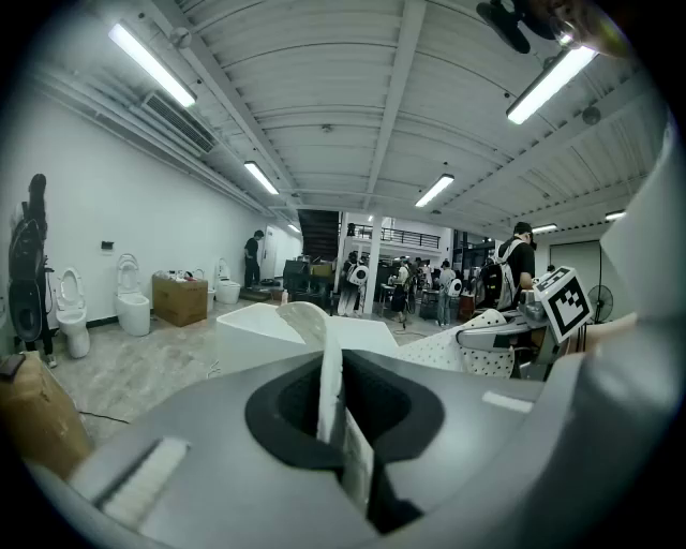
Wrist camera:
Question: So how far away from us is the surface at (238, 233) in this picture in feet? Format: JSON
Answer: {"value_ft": 13.0}

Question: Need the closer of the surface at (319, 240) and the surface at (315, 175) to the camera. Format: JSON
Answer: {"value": "surface at (315, 175)"}

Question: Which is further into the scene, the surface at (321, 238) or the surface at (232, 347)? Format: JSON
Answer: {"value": "surface at (321, 238)"}

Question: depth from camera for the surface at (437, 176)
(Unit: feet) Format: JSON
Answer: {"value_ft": 7.9}

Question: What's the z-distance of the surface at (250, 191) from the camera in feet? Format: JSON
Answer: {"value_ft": 12.2}

